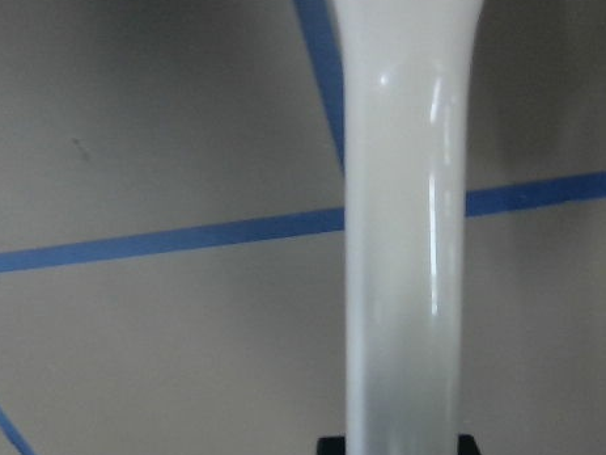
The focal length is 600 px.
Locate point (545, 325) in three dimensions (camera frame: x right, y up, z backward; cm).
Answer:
(9.3, -3.8, -22.6)

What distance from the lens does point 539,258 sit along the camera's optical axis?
0.211 m

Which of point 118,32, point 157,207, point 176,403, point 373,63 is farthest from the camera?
point 176,403

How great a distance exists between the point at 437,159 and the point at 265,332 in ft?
0.526

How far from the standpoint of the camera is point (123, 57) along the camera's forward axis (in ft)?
0.686

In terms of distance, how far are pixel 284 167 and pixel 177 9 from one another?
61 mm

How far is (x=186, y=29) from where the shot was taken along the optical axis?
19.8 centimetres

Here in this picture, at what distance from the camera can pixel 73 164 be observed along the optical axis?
9.40 inches

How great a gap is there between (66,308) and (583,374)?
0.746ft

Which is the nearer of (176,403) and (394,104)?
(394,104)

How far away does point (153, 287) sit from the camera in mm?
265

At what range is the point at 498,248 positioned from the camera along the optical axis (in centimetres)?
21.3

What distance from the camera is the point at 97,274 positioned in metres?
0.268

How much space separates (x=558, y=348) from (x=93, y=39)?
20.3 centimetres

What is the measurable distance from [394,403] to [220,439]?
0.208 m

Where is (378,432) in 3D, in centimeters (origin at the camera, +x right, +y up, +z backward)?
(1.6, -4.4, -12.7)

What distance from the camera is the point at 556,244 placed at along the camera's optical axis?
0.677 feet

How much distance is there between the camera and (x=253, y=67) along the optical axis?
0.200 m

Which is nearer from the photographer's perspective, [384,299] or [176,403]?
[384,299]

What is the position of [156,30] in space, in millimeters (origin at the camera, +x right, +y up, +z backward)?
(-47, 63, -201)

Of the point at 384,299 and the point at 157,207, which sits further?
the point at 157,207

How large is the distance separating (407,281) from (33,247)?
198mm

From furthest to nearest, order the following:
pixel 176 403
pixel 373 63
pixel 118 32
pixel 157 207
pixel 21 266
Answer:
pixel 176 403 > pixel 21 266 > pixel 157 207 > pixel 118 32 > pixel 373 63
